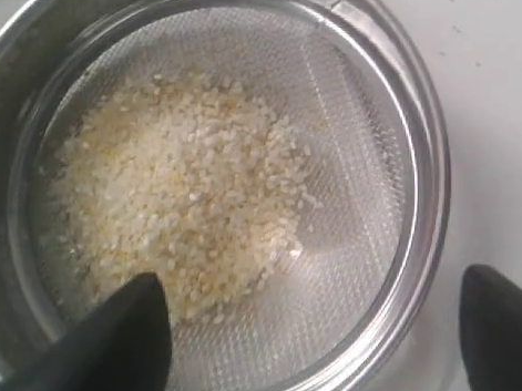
The sieve: offset from the fingertips, in the hand frame?
left: 1.2 cm, up: 5.5 cm, forward: 18.8 cm
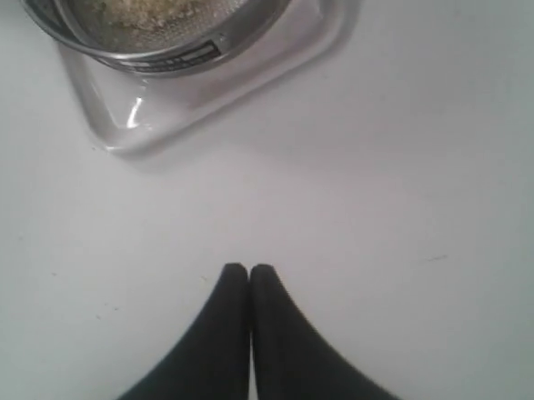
The sieve: offset from the fingertips, in the hand frame?
left: 1.7 cm, up: 7.0 cm, forward: 18.2 cm
